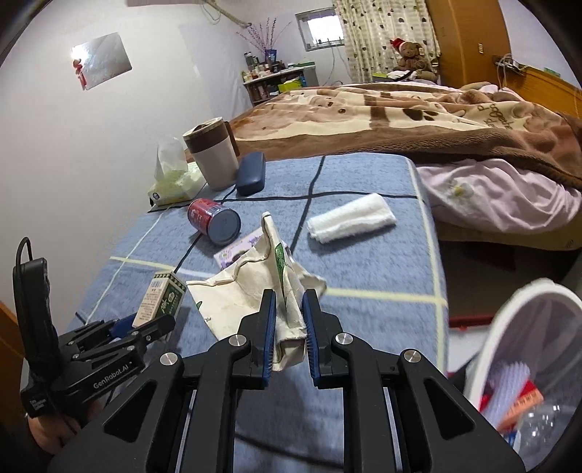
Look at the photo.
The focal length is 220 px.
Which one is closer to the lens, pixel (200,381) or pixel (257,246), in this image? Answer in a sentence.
Pixel (200,381) is nearer.
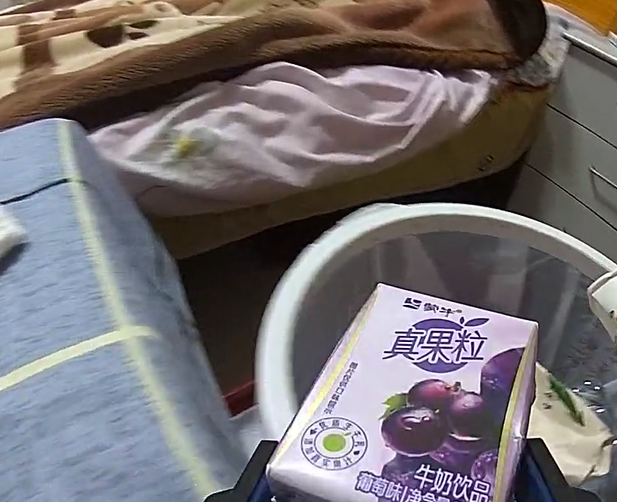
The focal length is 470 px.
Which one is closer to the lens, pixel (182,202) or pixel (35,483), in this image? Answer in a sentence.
Pixel (35,483) is nearer.
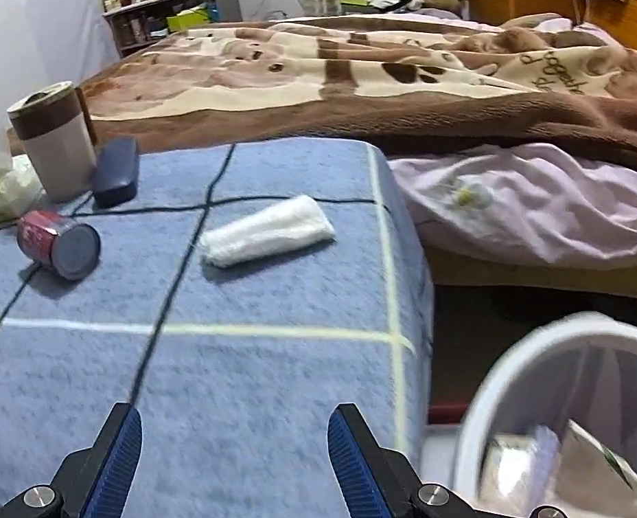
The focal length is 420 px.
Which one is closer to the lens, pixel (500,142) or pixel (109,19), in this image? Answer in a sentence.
Pixel (500,142) is nearer.
